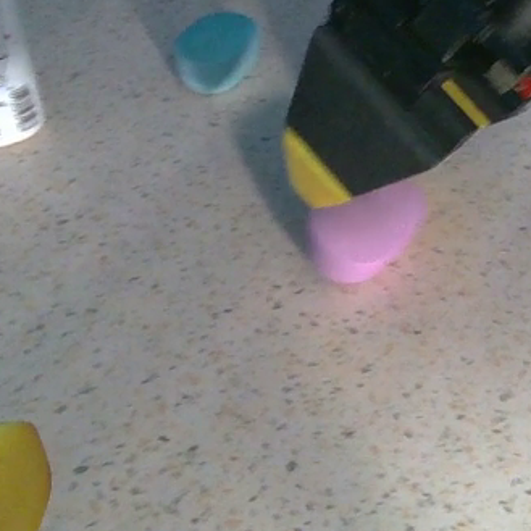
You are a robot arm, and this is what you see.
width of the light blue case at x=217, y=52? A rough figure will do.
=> 0.05 m.
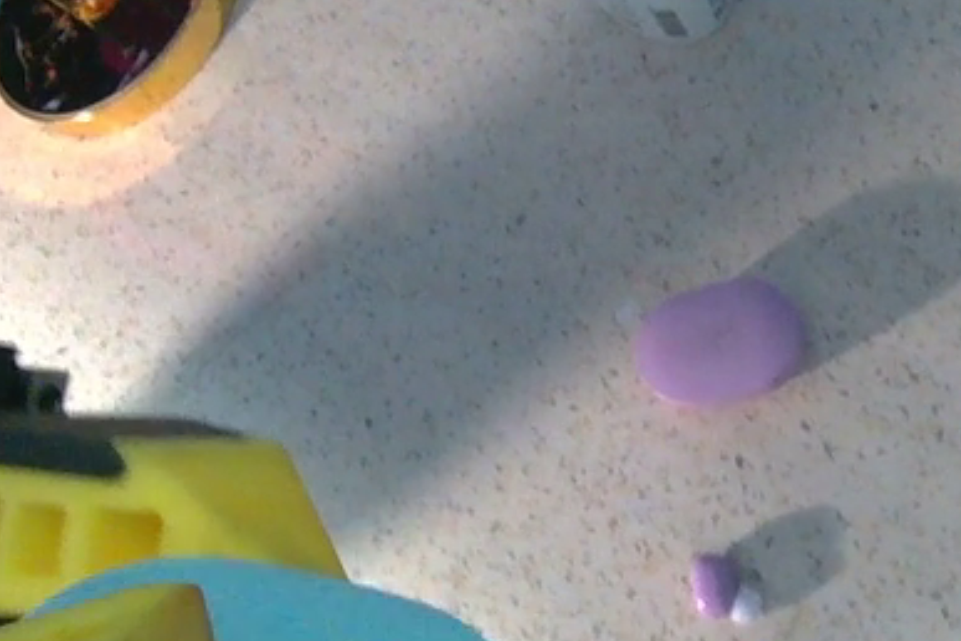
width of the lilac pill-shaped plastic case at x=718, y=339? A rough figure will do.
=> 0.04 m.
